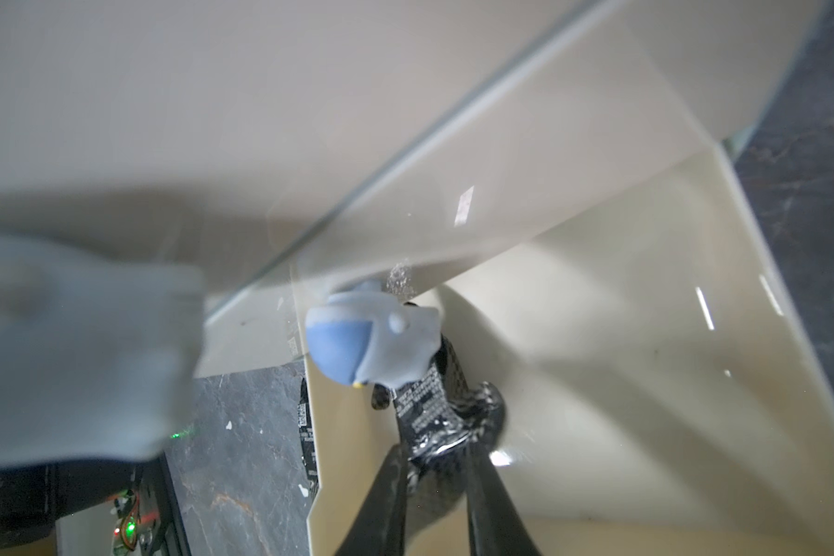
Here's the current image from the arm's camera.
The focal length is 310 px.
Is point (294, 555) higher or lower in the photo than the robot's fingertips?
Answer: Lower.
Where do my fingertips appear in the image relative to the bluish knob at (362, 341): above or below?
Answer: Below.
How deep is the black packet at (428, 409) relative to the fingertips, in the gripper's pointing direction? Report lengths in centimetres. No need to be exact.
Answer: 4 centimetres.
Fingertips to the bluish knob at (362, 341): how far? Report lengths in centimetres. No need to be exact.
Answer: 5 centimetres.
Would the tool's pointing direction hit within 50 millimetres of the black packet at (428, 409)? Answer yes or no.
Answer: Yes.
